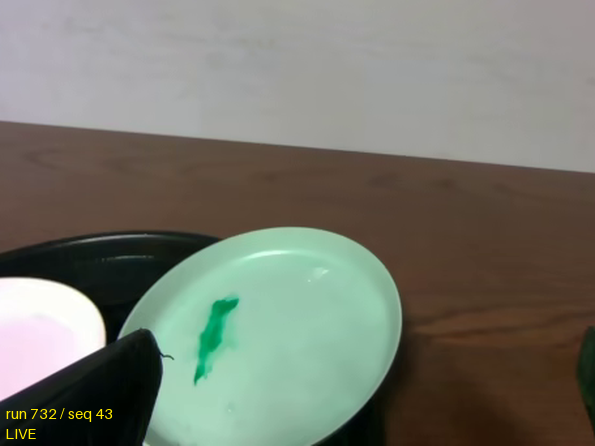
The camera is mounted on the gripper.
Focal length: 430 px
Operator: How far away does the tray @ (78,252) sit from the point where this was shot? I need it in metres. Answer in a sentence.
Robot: The camera is 0.340m from the tray @ (78,252).
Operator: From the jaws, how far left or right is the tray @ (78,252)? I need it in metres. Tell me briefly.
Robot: 0.229m to the left, approximately.
